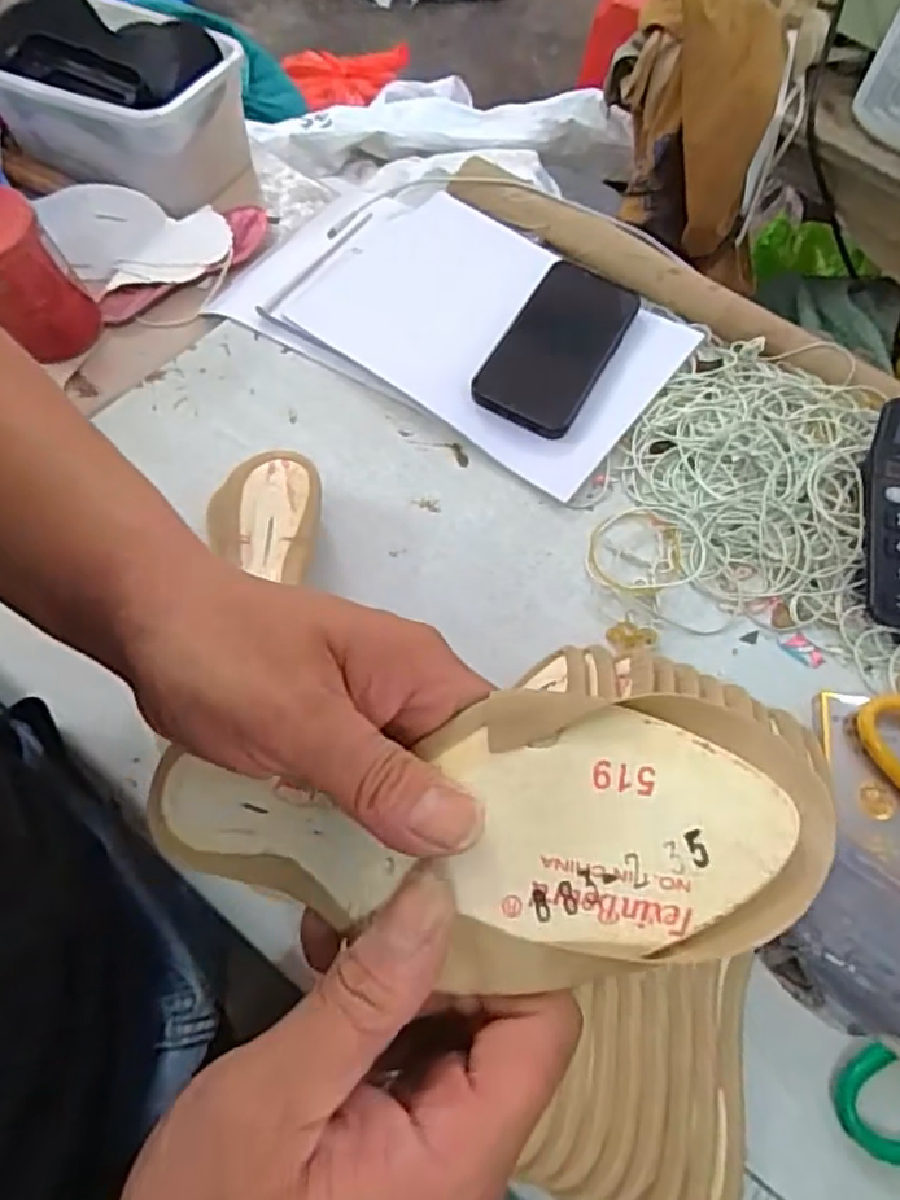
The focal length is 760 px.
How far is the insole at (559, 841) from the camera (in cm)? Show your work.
Edges: (182, 863), (809, 751)
True size ≈ 20.2 cm
Size in pixels = √((809 − 182)² + (863 − 751)²) = 637 px
Distance from the camera = focal length × true size ÷ size in pixels = 760 × 20.2 ÷ 637 = 24.1 cm
